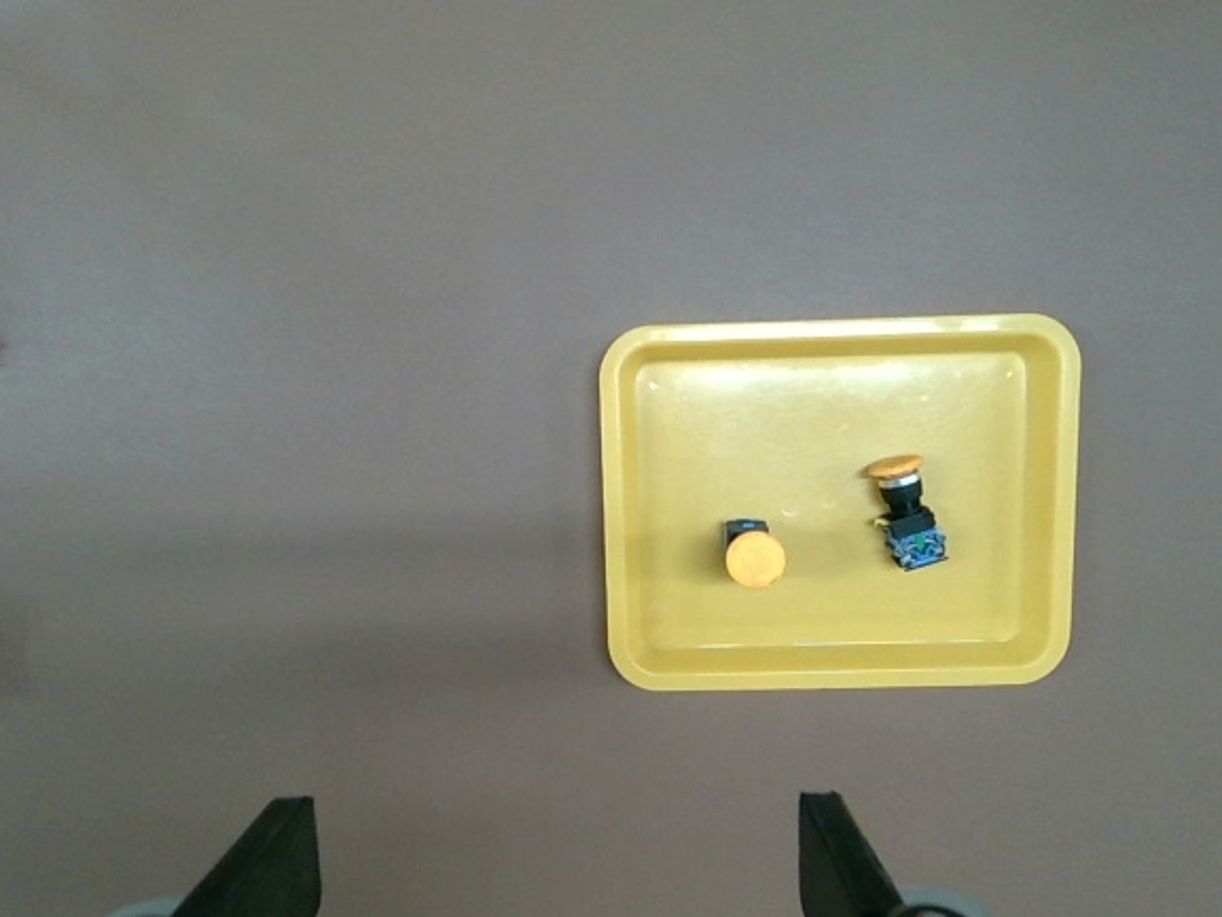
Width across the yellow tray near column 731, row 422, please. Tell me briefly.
In reality, the yellow tray near column 731, row 422 is 13.1 inches wide.

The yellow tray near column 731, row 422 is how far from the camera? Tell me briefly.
The yellow tray near column 731, row 422 appears at a camera distance of 23.7 inches.

